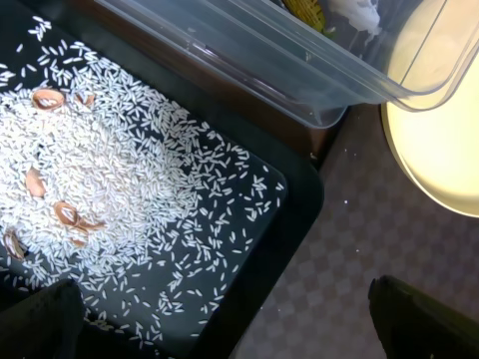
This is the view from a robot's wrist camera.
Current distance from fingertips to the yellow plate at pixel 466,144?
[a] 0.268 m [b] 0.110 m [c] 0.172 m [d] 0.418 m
[a]
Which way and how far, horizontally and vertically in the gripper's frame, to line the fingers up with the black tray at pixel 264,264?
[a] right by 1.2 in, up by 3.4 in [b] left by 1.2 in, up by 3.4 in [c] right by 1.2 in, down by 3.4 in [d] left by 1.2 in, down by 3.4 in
[c]
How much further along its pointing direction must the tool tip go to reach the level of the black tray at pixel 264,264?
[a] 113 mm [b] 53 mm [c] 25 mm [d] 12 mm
[a]
